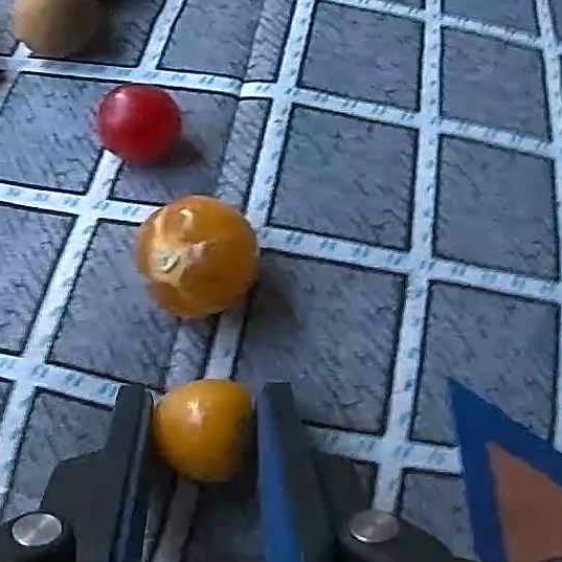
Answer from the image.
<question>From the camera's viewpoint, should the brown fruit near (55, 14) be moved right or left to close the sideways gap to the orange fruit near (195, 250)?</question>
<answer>right</answer>
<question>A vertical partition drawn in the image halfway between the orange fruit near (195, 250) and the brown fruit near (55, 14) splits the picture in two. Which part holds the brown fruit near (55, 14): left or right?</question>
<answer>left</answer>
